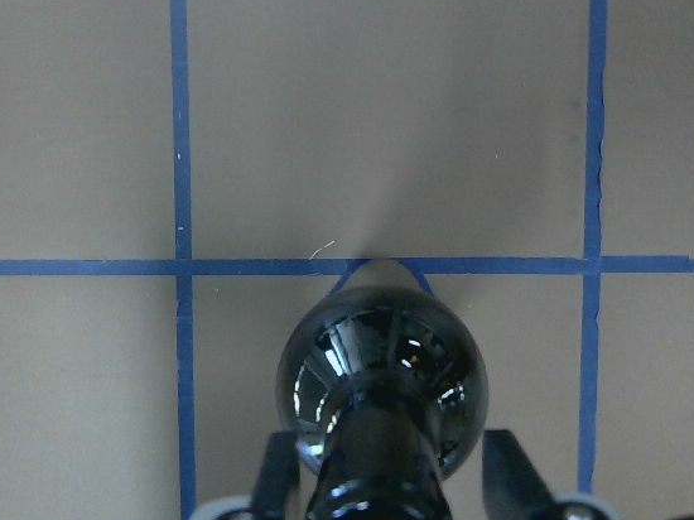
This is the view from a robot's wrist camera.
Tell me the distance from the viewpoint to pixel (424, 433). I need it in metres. 0.151m.
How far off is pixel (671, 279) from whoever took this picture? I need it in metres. 0.337m.
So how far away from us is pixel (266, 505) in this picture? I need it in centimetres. 12.1cm.
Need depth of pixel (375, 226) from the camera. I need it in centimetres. 34.8cm.
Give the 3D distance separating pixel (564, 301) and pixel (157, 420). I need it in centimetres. 26.1cm.
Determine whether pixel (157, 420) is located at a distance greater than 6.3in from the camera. Yes.
